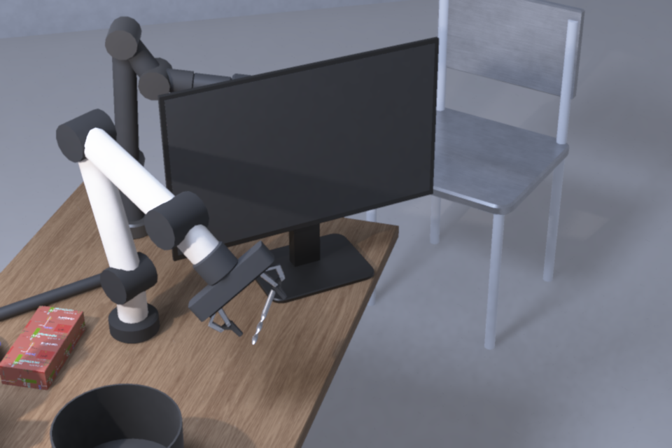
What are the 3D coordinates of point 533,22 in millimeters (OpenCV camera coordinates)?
(524, -535, 3383)

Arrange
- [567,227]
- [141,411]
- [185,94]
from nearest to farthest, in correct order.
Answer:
[141,411] → [185,94] → [567,227]

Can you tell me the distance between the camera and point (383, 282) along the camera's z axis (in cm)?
374.5

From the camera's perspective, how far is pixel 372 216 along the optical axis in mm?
3485

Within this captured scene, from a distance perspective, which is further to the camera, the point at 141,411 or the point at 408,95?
the point at 408,95

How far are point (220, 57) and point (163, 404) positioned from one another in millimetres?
3212

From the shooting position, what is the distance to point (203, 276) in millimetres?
2014

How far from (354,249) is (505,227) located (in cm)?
154.2

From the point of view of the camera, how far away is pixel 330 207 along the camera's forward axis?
7.986 feet

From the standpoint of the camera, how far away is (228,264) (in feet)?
6.58

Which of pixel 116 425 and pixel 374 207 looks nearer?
pixel 116 425

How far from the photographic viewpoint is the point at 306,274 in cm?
245.9

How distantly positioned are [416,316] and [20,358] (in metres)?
1.61

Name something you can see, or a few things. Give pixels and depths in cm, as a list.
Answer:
- box (42, 348): 221.9 cm

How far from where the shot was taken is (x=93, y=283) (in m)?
2.42

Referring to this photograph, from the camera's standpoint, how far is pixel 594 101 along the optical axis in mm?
4725

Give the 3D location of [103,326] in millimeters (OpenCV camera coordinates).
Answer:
(-427, 189, 2340)

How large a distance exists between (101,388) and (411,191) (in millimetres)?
786
